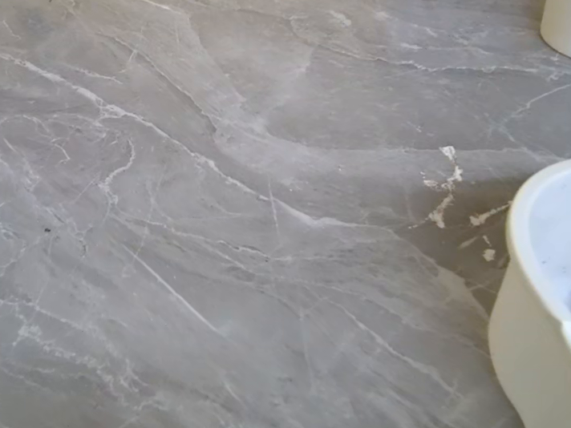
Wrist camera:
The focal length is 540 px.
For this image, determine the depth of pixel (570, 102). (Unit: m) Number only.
0.365

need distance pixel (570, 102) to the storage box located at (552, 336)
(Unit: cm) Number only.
22.8

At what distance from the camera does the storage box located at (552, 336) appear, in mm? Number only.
179

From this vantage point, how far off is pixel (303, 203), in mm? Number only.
288

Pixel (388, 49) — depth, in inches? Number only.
15.5

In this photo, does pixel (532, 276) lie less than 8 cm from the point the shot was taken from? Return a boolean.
false

